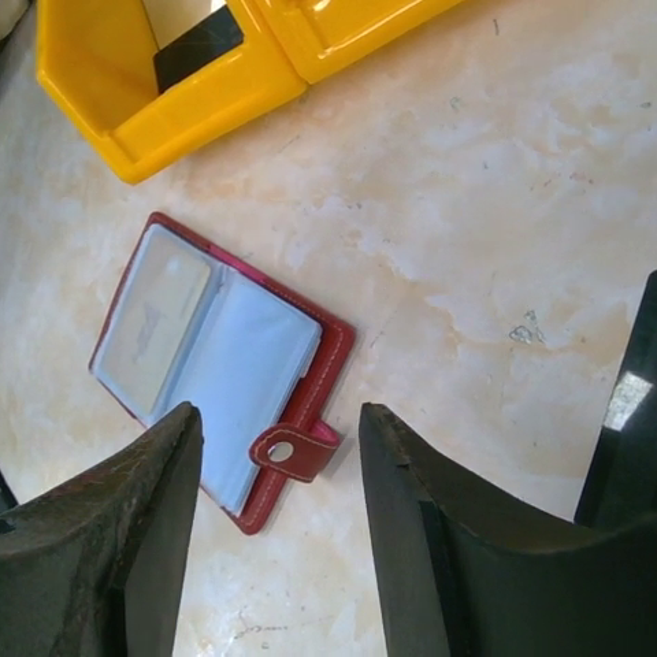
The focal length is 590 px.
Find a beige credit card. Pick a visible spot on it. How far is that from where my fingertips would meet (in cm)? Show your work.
Where the fingertips would meet: pixel (283, 414), depth ≈ 14.9 cm
Beige credit card: pixel (171, 273), depth ≈ 30.8 cm
Ahead = object depth - fingertip depth = 30.8 - 14.9 = 15.9 cm
Right of the fingertips ≈ -6.2 cm
Down from the fingertips ≈ -5.1 cm
Total distance = sqrt(ahead^2 + right^2 + down^2) = sqrt(15.9^2 + (-6.2)^2 + (-5.1)^2) = 17.8 cm
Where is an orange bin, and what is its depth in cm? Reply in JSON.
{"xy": [308, 37], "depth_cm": 22.9}
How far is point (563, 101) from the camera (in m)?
0.206
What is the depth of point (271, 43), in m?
0.233
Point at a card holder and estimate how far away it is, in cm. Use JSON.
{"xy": [159, 363], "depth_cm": 30.7}
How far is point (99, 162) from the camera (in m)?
0.384
